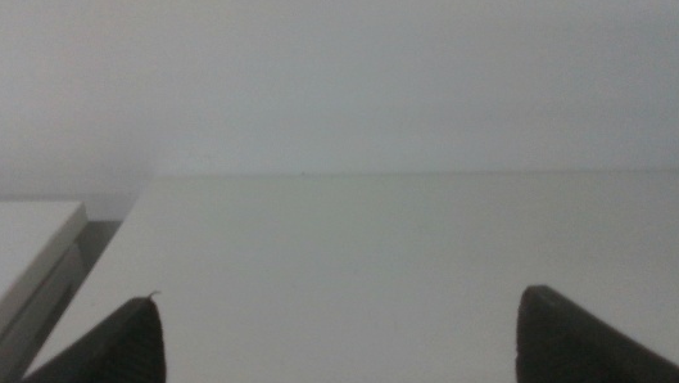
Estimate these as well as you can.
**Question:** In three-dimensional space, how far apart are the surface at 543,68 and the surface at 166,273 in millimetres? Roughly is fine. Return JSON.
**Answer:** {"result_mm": 434}

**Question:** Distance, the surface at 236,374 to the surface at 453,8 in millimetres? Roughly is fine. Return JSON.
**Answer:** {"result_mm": 412}

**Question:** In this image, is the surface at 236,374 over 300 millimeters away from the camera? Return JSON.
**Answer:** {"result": true}

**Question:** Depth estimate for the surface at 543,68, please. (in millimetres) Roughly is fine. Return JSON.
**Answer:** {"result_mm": 622}

